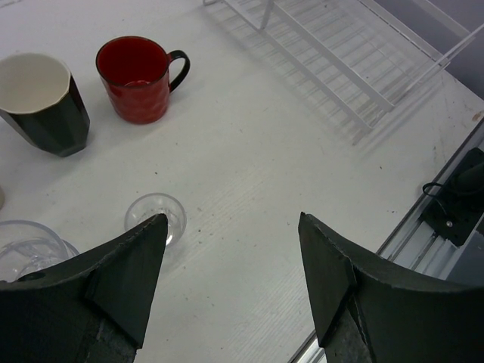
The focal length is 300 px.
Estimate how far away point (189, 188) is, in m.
0.41
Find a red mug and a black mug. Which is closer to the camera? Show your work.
Red mug: pixel (131, 63), depth ≈ 41.9 cm
Black mug: pixel (41, 101), depth ≈ 30.3 cm
Depths: 30.3 < 41.9
Answer: black mug
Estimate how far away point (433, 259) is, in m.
0.43
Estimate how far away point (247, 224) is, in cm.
40.3
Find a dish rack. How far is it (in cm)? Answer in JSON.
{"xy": [357, 52], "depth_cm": 59.2}
